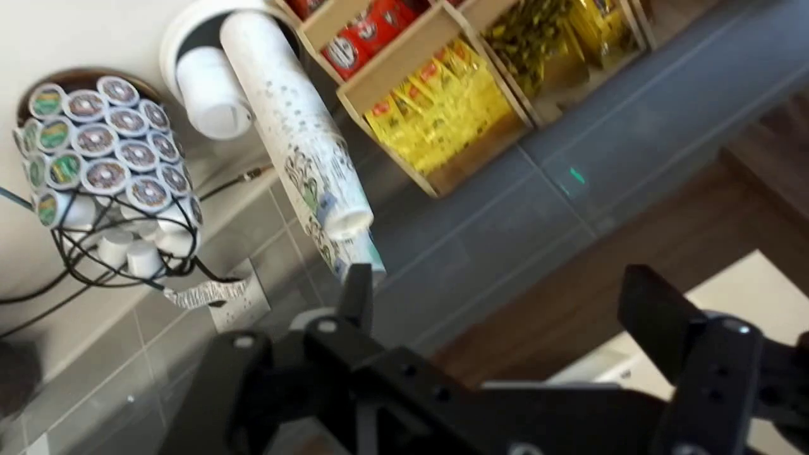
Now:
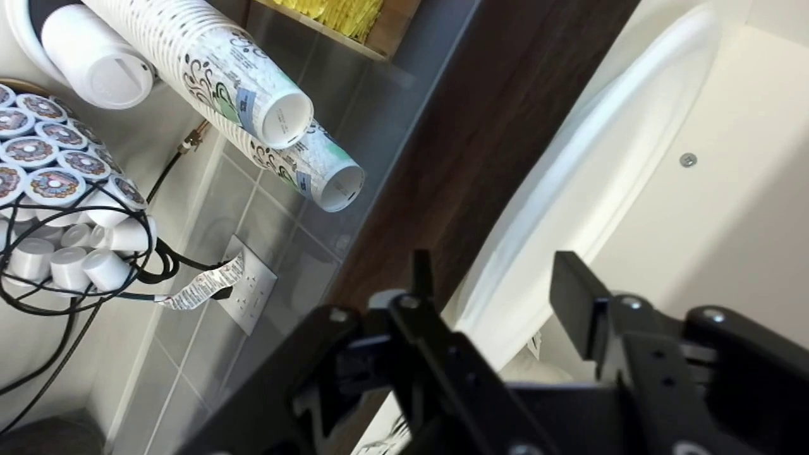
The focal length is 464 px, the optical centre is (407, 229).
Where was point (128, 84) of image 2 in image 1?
[229, 125]
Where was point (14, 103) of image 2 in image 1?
[136, 106]
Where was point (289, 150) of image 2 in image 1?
[340, 241]
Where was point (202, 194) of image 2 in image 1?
[235, 212]
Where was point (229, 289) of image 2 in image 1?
[224, 302]
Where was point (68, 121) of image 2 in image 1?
[169, 132]
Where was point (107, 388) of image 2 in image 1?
[65, 335]
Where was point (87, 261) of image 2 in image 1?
[133, 248]
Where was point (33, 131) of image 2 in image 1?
[144, 137]
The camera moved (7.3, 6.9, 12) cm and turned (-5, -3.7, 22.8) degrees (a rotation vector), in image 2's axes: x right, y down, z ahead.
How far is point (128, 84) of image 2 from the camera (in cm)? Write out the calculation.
Same point in image 1: (229, 125)
Lens distortion: small
With the camera's turn undone = (229, 125) rotated by (5, 3.7, -22.8) degrees = (226, 157)
Shift in x = 226 - 128 = 98 px
Pixels from centre = 226 - 407 = -181 px
Depth = (focal length * move right - pixels from centre * move ahead) / shift = (464 * 7.3 - (-181) * 12) / 98 = (3387.2 - (-2172)) / 98 = 5559.2 / 98 = 56.7 cm
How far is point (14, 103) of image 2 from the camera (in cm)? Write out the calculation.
Same point in image 1: (136, 106)
Lens distortion: small
With the camera's turn undone = (136, 106) rotated by (5, 3.7, -22.8) degrees = (137, 176)
Shift in x = 137 - 14 = 123 px
Pixels from centre = 137 - 407 = -270 px
Depth = (focal length * move right - pixels from centre * move ahead) / shift = (464 * 7.3 - (-270) * 12) / 123 = (3387.2 - (-3240)) / 123 = 6627.2 / 123 = 53.9 cm
